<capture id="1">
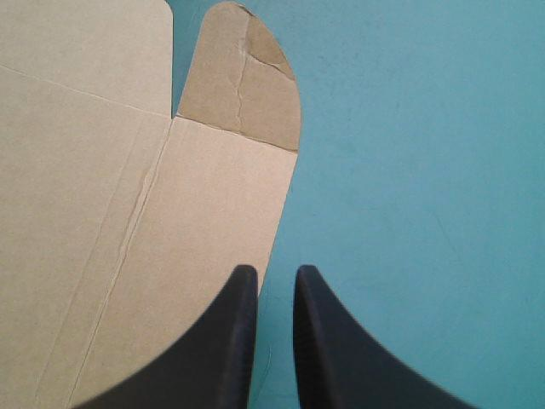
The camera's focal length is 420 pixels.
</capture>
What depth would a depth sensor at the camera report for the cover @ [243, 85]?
33.6 cm

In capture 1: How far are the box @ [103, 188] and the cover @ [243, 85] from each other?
13.2 cm

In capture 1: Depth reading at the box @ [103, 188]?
30.3 cm

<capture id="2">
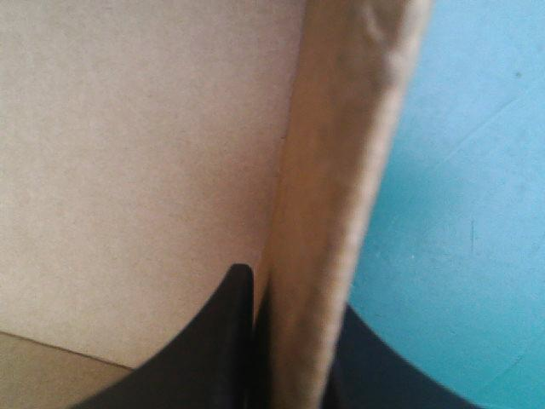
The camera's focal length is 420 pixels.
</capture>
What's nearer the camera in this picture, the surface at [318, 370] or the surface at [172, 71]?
the surface at [318, 370]

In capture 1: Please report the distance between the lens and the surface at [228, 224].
30.7 cm

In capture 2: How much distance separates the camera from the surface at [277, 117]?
14.4 cm

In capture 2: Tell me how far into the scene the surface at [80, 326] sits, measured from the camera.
17.8 cm

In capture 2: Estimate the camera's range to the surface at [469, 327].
15.6 cm

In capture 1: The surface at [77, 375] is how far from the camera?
27.3 cm

